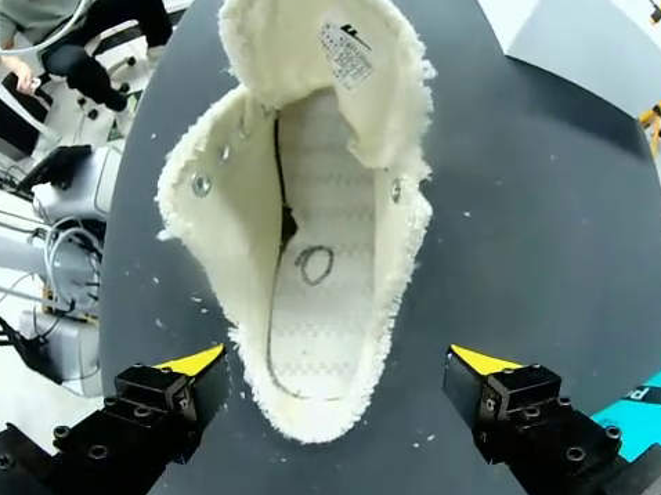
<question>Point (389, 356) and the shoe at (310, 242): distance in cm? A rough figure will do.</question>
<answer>About 9 centimeters.</answer>
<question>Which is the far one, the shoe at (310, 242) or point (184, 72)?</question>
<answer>Point (184, 72).</answer>
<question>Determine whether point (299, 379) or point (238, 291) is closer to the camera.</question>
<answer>Point (238, 291).</answer>
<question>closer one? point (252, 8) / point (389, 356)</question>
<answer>Point (252, 8).</answer>
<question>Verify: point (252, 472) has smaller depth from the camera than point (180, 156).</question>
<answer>No.</answer>
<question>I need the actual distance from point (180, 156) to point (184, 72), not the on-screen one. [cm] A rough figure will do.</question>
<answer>About 20 centimeters.</answer>
